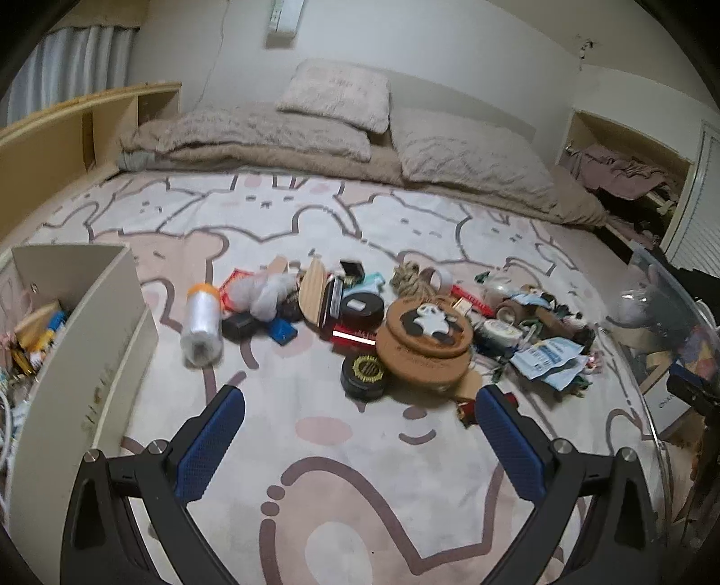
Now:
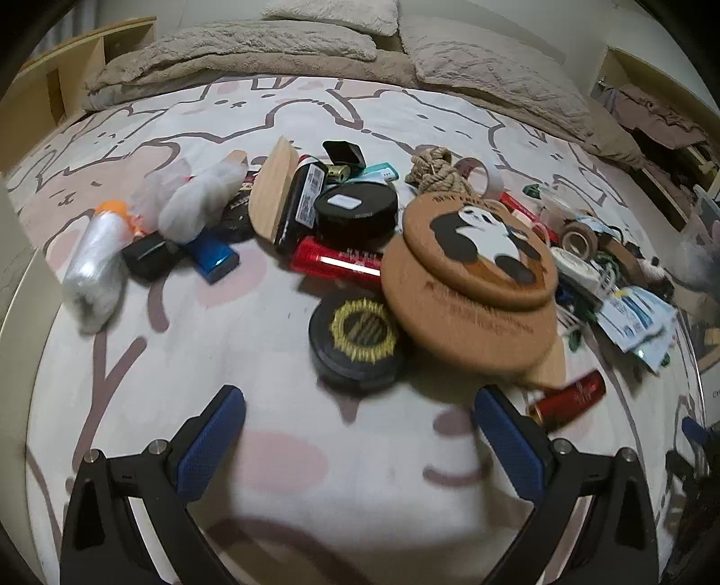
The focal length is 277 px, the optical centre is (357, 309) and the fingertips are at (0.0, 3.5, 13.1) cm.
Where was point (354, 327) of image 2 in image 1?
[363, 367]
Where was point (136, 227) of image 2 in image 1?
[225, 305]
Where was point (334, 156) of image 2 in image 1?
[347, 271]
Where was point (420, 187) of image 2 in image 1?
[398, 290]
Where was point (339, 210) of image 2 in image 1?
[353, 311]
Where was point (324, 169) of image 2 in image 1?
[341, 281]
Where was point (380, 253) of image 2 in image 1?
[375, 333]
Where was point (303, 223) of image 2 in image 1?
[333, 316]
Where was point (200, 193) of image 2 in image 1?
[275, 294]
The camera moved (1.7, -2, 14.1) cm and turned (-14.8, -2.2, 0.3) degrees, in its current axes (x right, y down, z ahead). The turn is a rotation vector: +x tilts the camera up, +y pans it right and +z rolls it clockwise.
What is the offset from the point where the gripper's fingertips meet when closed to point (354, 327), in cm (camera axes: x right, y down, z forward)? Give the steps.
In image 1: (363, 367)
Lens distortion: too large to triangulate
Depth by eye ≈ 12.2 cm
Right of the camera = (x - centre x) × depth / focal length = (354 - 357) × 12.2 / 277 = -0.1 cm
Down from the camera = (y - centre y) × depth / focal length = (327 - 309) × 12.2 / 277 = 0.8 cm
From the fingertips = (right, down, depth) - fingertips = (-0.1, 0.8, 12.2) - (0.0, 3.5, 13.1) = (-0.1, -2.7, -0.9) cm
If I closed now, would that point be between the fingertips? no
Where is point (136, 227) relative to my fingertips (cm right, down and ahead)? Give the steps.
In image 1: (225, 305)
Lens distortion: too large to triangulate
Depth by eye ≈ 13.7 cm
Right of the camera ≈ -15.0 cm
Down from the camera ≈ -5.6 cm
From the fingertips = (right, down, depth) - fingertips = (-15.0, -5.6, 13.7) - (0.0, 3.5, 13.1) = (-15.0, -9.1, 0.6) cm
If I closed now, would that point be between the fingertips? no
